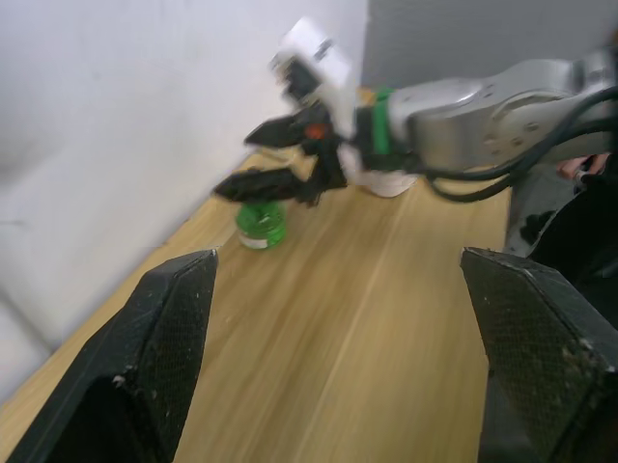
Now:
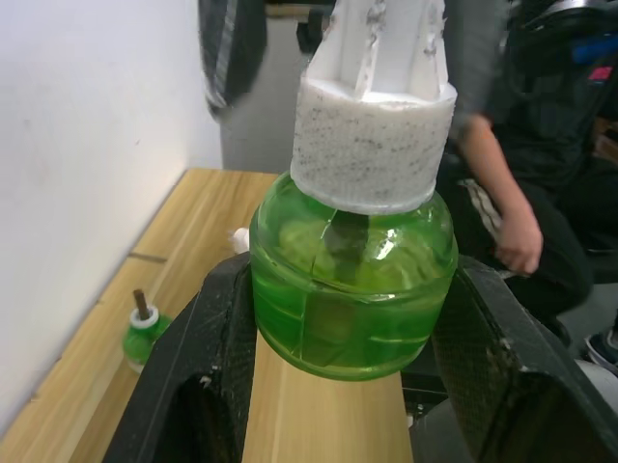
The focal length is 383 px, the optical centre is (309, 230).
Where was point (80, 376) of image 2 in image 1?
[205, 238]
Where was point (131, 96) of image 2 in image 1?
out of view
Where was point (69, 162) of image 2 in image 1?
[217, 51]
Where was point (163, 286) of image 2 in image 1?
hidden
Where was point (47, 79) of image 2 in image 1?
out of view
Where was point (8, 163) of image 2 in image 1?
[171, 41]
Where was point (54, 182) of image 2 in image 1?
[204, 67]
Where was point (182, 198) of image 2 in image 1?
hidden
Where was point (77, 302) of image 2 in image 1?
[210, 180]
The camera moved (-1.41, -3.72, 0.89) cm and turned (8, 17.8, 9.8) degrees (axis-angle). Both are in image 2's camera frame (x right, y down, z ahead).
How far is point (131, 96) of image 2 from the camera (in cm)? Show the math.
In image 1: out of view, so can't triangulate
Depth by eye ≈ 40.8 cm
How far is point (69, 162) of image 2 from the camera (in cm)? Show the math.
In image 1: (217, 51)
Lens distortion: small
Corrected for the turn = (217, 51) rotated by (-8, -17.8, -9.8) degrees = (57, 122)
Disparity in y = 122 − 162 = -40 px
Pixels from centre = 122 − 230 = -108 px
Depth = (focal length × move down − pixels from centre × move ahead) / disparity = (383 × (-3.72) − (-108) × 0.89) / (-40) = (-1424.76 − (-96.12)) / (-40) = -1328.64 / (-40) = 33.2 cm
